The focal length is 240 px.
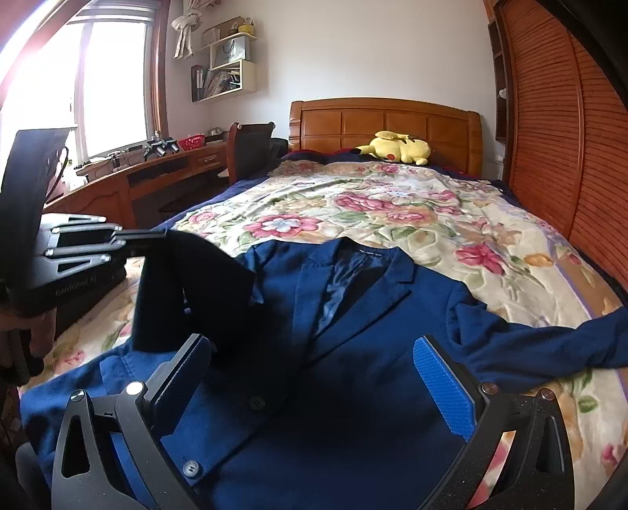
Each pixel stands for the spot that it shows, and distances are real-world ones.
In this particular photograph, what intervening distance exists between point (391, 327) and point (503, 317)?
0.648 ft

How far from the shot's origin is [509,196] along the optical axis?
903 millimetres

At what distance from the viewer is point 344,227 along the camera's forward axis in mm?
610

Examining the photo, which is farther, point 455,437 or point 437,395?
point 455,437

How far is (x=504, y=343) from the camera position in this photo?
20.7 cm

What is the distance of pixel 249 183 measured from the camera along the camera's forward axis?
44.98 inches

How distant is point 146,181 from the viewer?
104.2 centimetres

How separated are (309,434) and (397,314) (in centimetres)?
20.5

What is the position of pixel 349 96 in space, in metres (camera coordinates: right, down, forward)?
(0.274, -1.249, 1.435)

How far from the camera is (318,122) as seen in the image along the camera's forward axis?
153.0 centimetres

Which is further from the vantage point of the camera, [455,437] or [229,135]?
[229,135]

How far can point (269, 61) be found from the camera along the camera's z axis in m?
1.417

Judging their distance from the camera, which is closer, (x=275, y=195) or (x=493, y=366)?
(x=493, y=366)

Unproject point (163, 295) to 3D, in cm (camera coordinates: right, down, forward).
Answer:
(-12.5, 2.4, 17.6)

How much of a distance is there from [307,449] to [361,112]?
179.2cm

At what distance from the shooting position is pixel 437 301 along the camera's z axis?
0.325 m

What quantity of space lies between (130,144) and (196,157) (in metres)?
0.575

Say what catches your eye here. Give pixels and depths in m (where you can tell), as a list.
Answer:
- blue suit jacket (376, 314): 0.325 m
- wooden headboard (385, 121): 1.384 m
- chair (251, 149): 1.231 m
- desk (130, 181): 0.961 m
- yellow plush toy (397, 147): 1.261 m
- slatted wooden wardrobe (568, 156)
